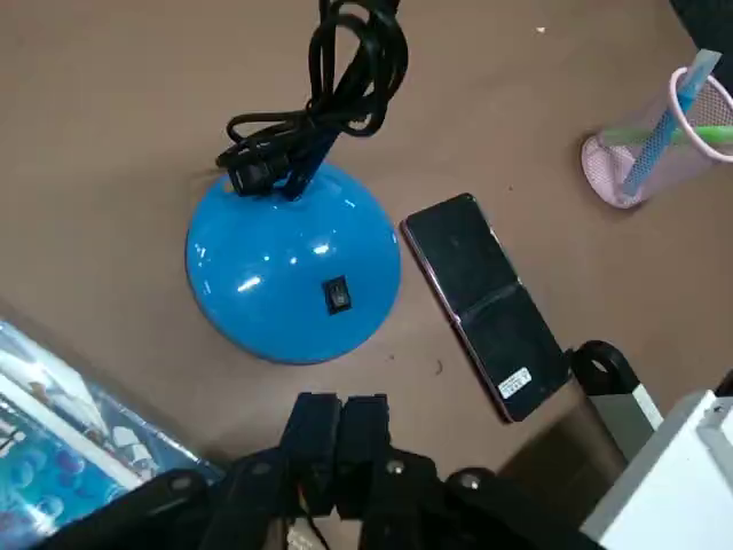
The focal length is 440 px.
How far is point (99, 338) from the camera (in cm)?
23.7
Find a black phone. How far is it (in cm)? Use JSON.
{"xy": [481, 303], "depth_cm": 33.3}
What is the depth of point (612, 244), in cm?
41.8
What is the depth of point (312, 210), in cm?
29.4
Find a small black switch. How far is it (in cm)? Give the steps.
Position in the image: (335, 296)
Edge pixels: (333, 278), (341, 310)
Apparent span = √((341 − 333)² + (310 − 278)²) = 33 px
Real span ≈ 1.9 cm
Distance from the camera = focal length × real span ÷ apparent span = 440 × 1.9 ÷ 33 = 25.3 cm
